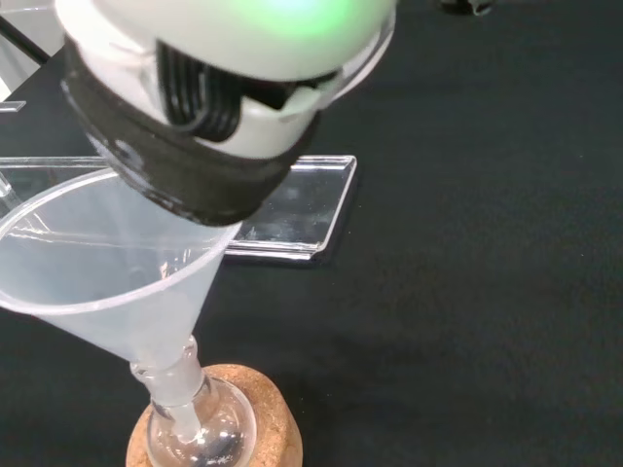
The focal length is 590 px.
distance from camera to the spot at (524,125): 43 cm
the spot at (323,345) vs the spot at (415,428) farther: the spot at (323,345)
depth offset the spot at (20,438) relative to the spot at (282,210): -8 cm
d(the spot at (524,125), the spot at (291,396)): 26 cm
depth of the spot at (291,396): 32 cm
